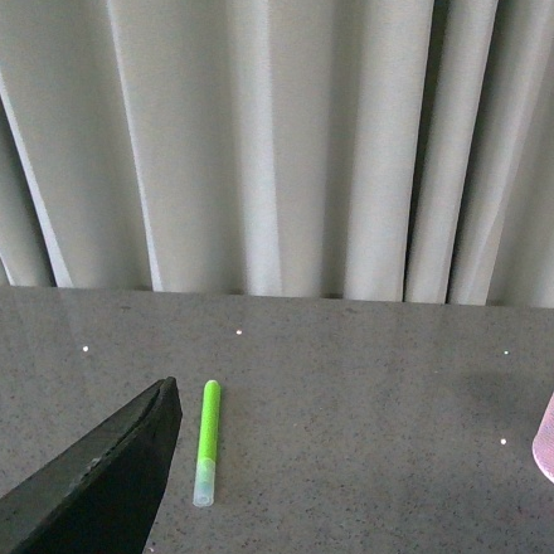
Left/right offset of the green marker with respect to the end effector?
A) right: 12 centimetres B) left: 12 centimetres
B) left: 12 centimetres
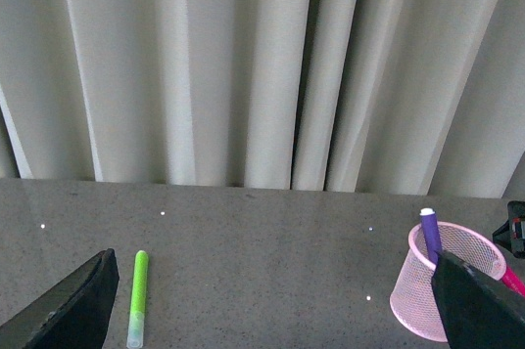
Left/right offset of the purple pen with respect to the end effector?
A) right: 19 centimetres B) left: 19 centimetres
A) right: 19 centimetres
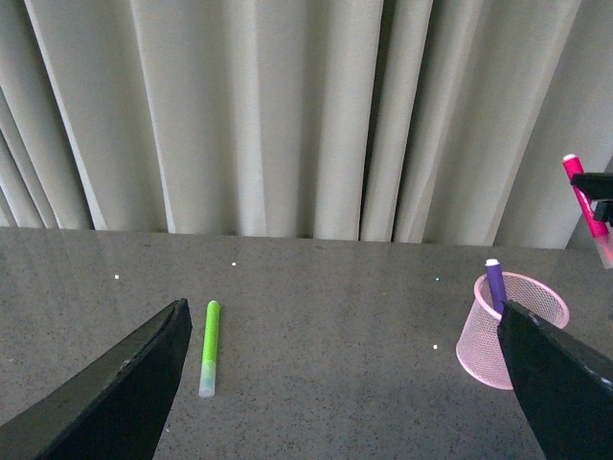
Left/right offset of the pink pen at 599,229 with respect to the end effector?
A) left: 26 centimetres B) right: 26 centimetres
B) right: 26 centimetres
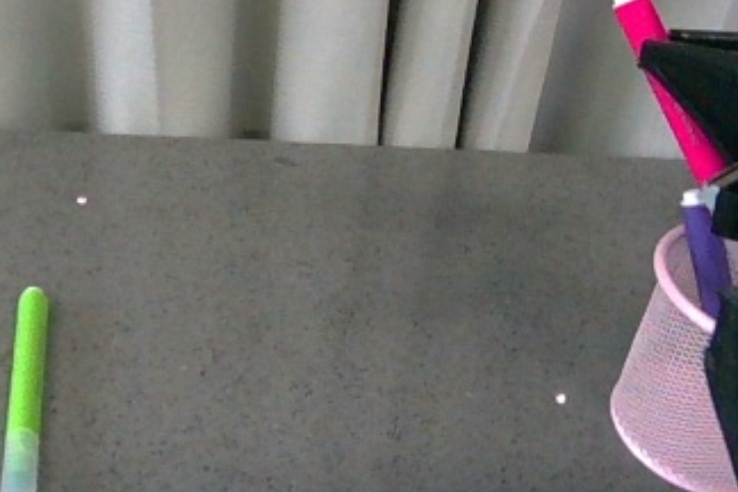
Left/right offset of the pink pen with respect to the end effector?
A) right: 13 centimetres B) left: 13 centimetres
A) right: 13 centimetres
